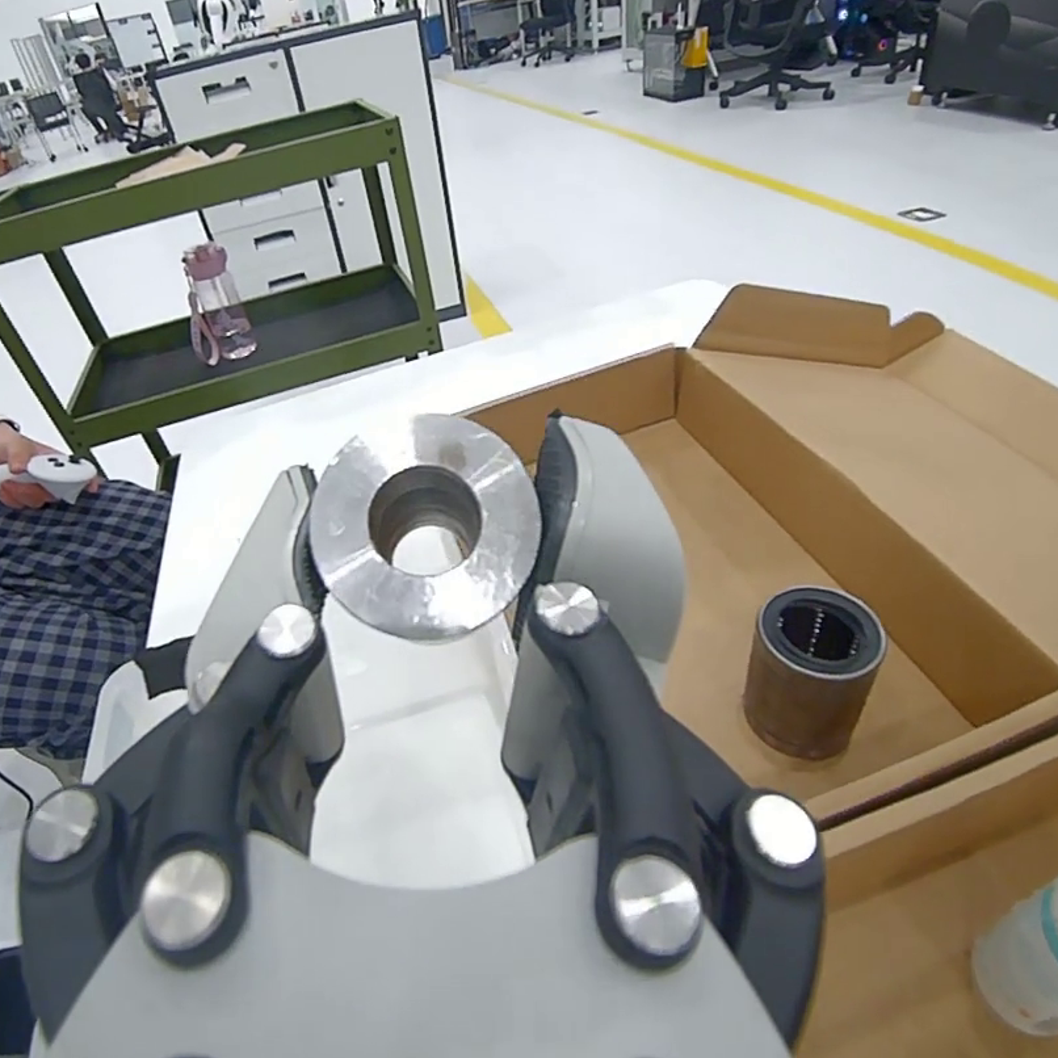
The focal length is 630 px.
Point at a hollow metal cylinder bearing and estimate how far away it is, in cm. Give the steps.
Position in the image: (450, 474)
Edges: (316, 567), (534, 494)
Size in pixels = √((534 − 316)² + (567 − 494)²) = 230 px
Physical size ≈ 3.9 cm
Depth = focal length × physical size ÷ size in pixels = 630 × 3.9 ÷ 230 = 10.7 cm
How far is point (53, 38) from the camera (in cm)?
531.3
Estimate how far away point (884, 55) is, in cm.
367.1
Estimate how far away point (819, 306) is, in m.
0.480
